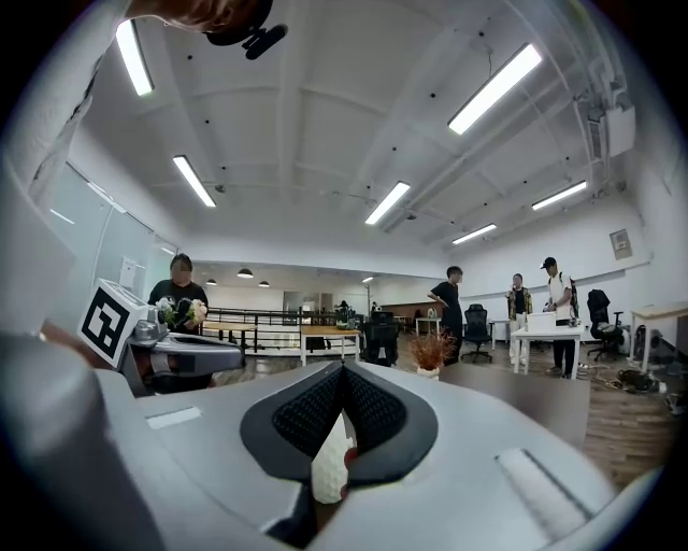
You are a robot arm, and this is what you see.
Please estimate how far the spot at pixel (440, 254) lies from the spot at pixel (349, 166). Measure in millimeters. 4057 mm
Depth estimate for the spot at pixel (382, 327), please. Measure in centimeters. 204 cm
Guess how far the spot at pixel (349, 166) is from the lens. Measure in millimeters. 2634 mm
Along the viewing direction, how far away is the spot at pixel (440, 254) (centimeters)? 494 cm
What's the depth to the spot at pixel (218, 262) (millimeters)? 3090 mm
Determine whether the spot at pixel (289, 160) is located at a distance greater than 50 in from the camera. yes
